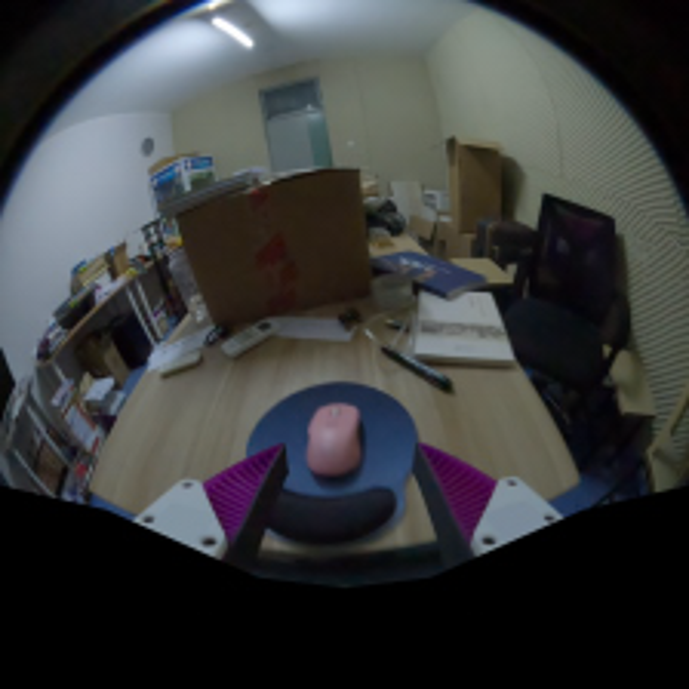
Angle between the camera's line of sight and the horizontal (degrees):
36
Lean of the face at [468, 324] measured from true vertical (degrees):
89
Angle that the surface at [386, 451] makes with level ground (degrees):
0
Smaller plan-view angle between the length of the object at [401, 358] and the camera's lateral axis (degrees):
51
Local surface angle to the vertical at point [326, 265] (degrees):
1
